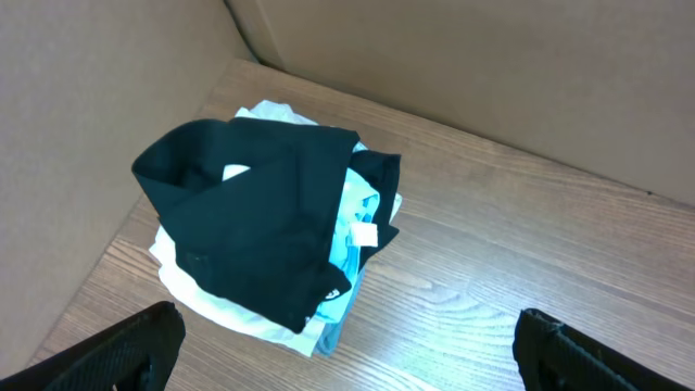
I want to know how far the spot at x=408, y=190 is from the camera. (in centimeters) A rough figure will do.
55 centimeters
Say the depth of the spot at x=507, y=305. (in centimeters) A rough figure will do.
48 centimeters
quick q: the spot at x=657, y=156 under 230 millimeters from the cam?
no
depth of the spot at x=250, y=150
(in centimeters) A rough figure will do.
36 centimeters
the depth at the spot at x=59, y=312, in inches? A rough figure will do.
20 inches
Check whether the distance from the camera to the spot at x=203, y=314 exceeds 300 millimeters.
yes
